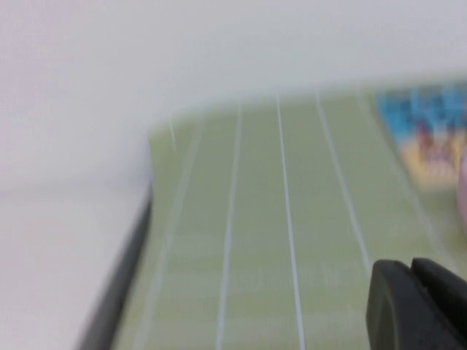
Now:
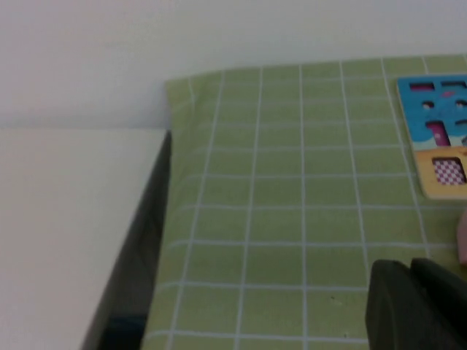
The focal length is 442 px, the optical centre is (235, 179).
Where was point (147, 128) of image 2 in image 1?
[131, 183]
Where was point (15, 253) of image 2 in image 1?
out of view
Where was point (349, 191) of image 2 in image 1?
[334, 178]
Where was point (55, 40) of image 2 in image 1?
[43, 97]
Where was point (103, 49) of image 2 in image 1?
[88, 104]
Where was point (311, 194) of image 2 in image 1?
[294, 184]
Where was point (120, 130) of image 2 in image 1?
[102, 187]
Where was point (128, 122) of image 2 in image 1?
[111, 182]
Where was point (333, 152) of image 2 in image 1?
[316, 154]
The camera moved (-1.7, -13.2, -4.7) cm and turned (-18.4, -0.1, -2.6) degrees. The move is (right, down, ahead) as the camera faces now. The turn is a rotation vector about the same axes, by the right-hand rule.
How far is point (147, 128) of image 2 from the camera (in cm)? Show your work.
Match in image 1: (131, 183)
Lens distortion: small
Without the rotation = (131, 183) rotated by (18.4, 0.1, 2.6) degrees = (130, 31)
Disparity in y = 31 - 128 = -97 px
Pixels from centre = 31 - 179 = -148 px
Depth = (focal length × move down - pixels from centre × move ahead) / disparity = (442 × (-13.2) - (-148) × (-4.7)) / (-97) = (-5834.4 - 695.6) / (-97) = -6530 / (-97) = 67.3 cm
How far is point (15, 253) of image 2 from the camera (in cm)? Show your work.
Match in image 1: out of view, so can't triangulate
Estimated depth ≈ 52.2 cm
